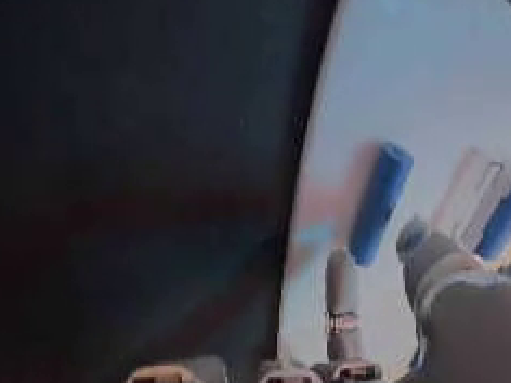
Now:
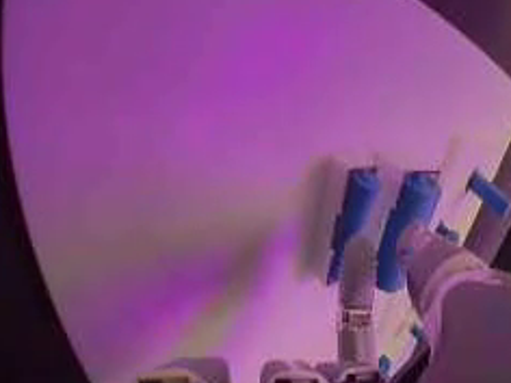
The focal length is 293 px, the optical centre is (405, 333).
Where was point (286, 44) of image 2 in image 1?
[482, 69]
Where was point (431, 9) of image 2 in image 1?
out of view
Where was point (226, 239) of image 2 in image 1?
[409, 181]
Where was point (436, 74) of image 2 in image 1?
out of view
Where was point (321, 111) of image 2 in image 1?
[484, 116]
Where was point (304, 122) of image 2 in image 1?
[474, 120]
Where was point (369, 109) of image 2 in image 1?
[506, 122]
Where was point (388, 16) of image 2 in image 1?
out of view
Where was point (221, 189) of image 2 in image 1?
[421, 146]
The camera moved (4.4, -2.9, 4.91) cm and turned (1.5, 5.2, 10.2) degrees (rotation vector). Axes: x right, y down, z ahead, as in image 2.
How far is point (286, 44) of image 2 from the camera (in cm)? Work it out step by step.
In image 1: (482, 69)
Lens distortion: too large to triangulate
Depth by eye ≈ 6.8 cm
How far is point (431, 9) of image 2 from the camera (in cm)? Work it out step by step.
In image 1: out of view, so can't triangulate
Depth by eye ≈ 10.1 cm
